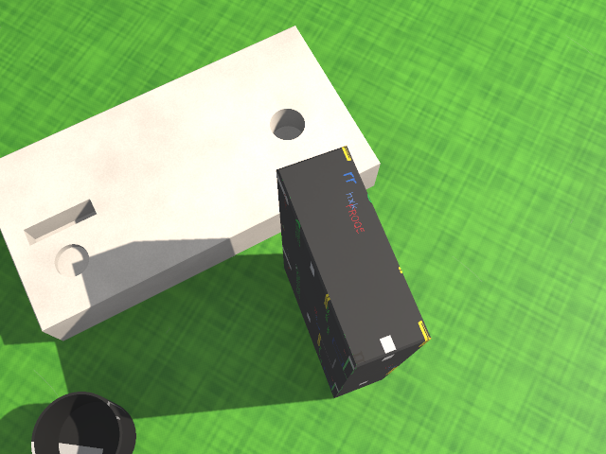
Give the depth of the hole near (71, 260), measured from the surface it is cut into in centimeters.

0.5

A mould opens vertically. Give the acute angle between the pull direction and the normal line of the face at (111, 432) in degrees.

0

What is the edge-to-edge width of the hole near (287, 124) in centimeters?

1.9

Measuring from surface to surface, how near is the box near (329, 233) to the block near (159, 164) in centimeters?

1.9

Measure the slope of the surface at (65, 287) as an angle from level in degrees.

0

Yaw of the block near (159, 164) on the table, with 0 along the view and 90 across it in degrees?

61

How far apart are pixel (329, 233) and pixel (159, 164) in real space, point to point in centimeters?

15.4

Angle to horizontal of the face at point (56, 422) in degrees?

87

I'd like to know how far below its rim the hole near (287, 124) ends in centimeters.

2.1

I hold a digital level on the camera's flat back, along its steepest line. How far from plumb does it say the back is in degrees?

72

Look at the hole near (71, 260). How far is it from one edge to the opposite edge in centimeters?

1.7

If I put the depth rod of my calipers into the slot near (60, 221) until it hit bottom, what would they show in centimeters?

1.6

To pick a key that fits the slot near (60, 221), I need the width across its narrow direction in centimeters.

1.0

